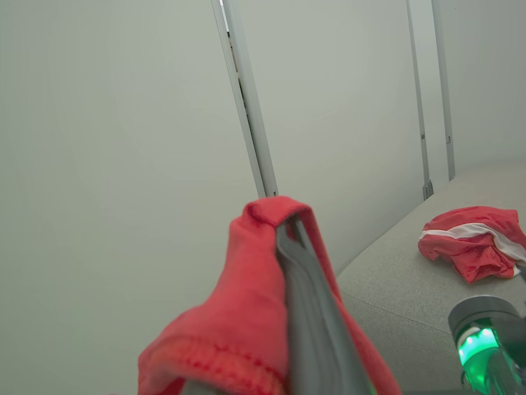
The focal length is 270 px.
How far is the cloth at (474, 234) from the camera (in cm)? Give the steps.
True span ≈ 12.8 cm
Endpoints: (471, 206), (480, 278)
Span in pixels = √((480 - 471)² + (278 - 206)²) = 73 px
Depth = focal length · true span / span in pixels = 270 · 12.8 / 73 = 47.3 cm
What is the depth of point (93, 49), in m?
0.484
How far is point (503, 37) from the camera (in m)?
0.887
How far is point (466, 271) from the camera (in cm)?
44.6
